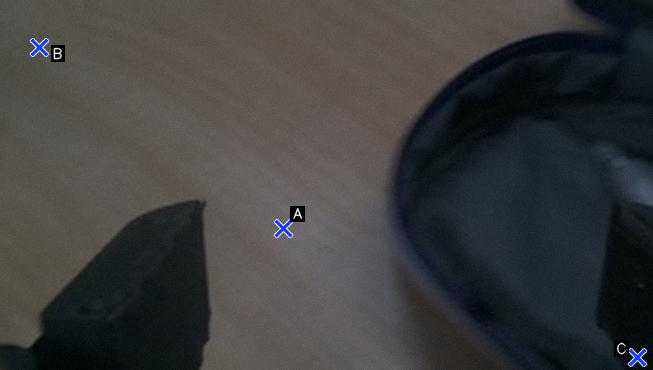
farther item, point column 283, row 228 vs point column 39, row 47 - point column 39, row 47
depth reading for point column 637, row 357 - 8.4 centimeters
